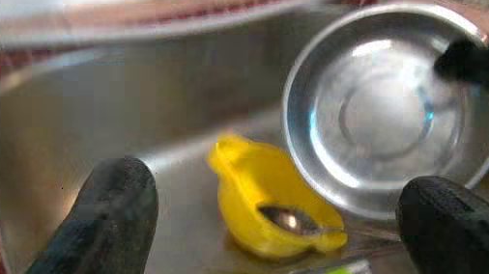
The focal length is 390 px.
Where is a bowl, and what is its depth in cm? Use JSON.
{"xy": [374, 123], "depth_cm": 30.4}
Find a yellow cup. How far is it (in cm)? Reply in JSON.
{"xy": [258, 174], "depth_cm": 37.8}
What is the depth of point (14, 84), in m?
0.308
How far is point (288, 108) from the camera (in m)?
0.314
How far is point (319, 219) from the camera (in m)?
0.372
